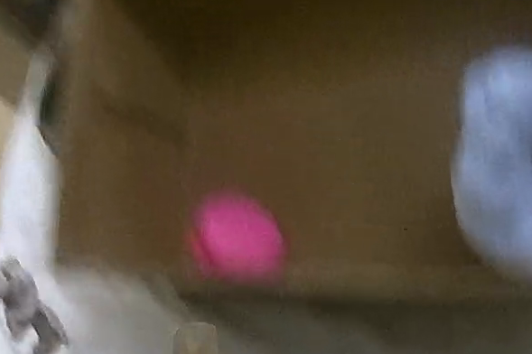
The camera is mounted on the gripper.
estimated width of the pink soft toy ... 5.2 centimeters
nearer to lens (the pale blue plush / the pink soft toy) ... The pale blue plush
distance from the pale blue plush seen at (527, 168) to the pink soft toy seen at (238, 236) ... 15.4 centimeters
